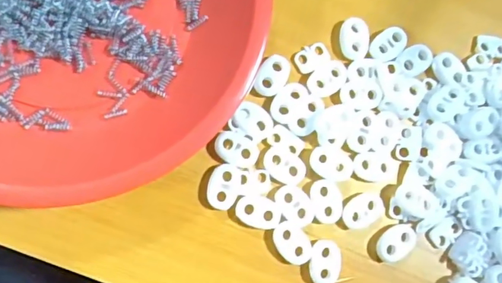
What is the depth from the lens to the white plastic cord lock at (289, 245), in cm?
23.5
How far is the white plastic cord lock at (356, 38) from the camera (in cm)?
25.2
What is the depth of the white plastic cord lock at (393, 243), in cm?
24.3
